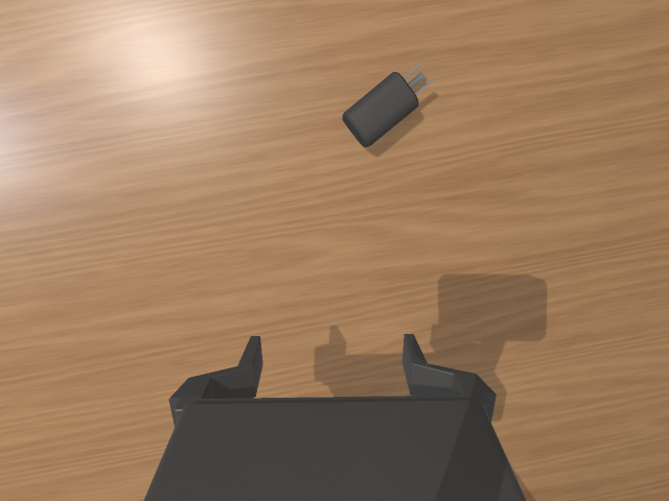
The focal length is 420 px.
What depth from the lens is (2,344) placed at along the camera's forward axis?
304mm

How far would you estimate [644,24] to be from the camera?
292mm

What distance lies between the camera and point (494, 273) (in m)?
0.319

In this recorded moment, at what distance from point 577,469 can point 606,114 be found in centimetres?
28.6

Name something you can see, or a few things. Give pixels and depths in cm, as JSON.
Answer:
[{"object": "plug", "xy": [383, 106], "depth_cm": 26.3}]

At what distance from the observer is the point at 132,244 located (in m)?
0.297

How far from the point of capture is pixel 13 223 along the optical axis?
289mm

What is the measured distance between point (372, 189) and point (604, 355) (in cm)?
23.0

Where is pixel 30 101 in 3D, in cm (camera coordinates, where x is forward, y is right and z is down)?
(27.5, -19.7, -9.7)

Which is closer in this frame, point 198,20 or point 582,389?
point 198,20

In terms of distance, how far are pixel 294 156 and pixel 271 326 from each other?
125 millimetres

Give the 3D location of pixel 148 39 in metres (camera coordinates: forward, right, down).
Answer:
(0.273, -0.119, -0.136)

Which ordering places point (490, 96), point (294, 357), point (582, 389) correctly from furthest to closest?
1. point (582, 389)
2. point (294, 357)
3. point (490, 96)

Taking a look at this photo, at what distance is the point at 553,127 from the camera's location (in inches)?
11.86

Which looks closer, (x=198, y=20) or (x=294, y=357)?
(x=198, y=20)

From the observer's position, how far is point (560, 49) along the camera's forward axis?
0.292 meters

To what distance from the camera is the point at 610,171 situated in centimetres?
31.0

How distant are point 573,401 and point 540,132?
0.709 ft
